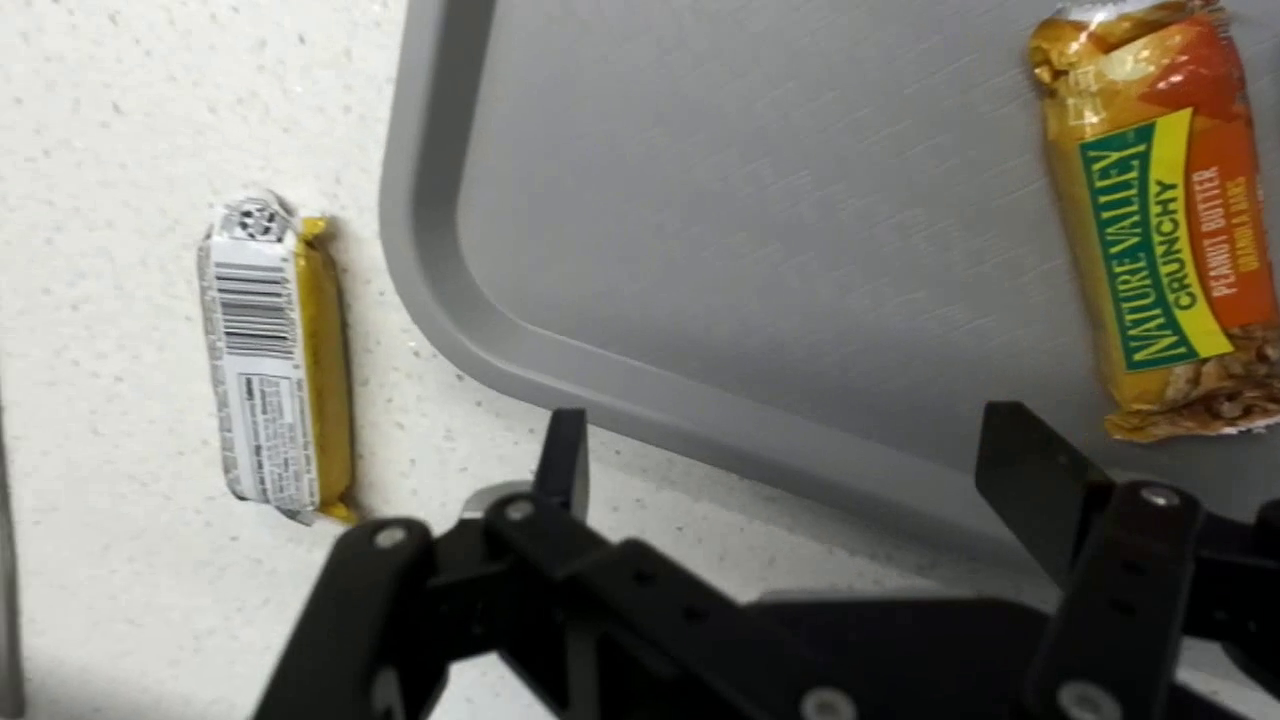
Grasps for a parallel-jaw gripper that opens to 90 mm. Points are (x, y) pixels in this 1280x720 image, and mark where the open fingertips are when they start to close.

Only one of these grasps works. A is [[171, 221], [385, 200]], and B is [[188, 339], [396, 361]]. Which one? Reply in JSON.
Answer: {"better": "B", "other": "off_balance"}

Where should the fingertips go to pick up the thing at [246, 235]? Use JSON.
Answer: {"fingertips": [[201, 354], [386, 369]]}

